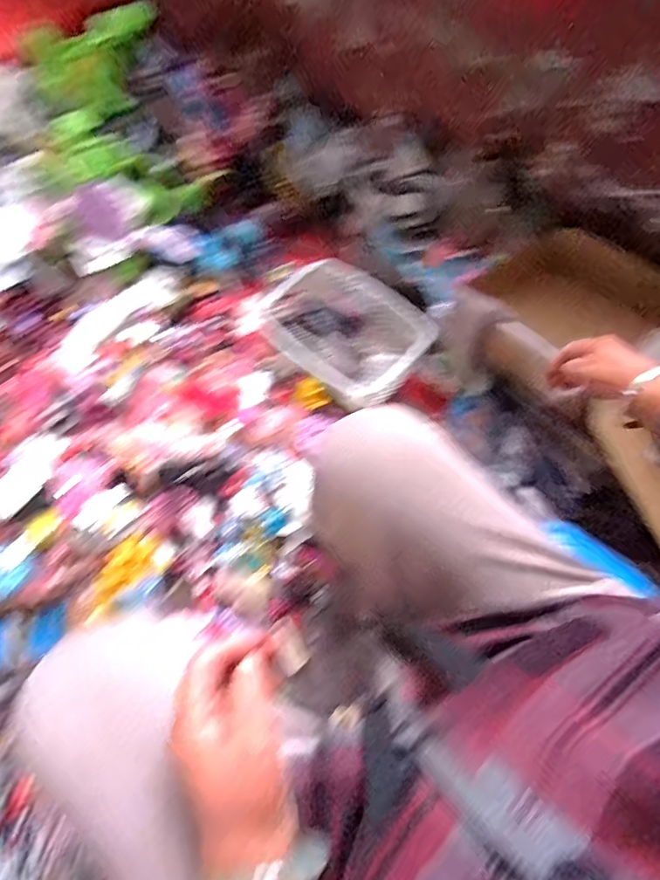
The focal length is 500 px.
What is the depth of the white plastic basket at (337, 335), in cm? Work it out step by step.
Endpoints: (282, 281), (402, 385)
Physical size ~ 30.7 cm
Size in pixels = sqrt((402 - 282)**2 + (385 - 281)**2) = 159 px
Distance from the camera = focal length * physical size / size in pixels = 500 * 30.7 / 159 = 96.5 cm
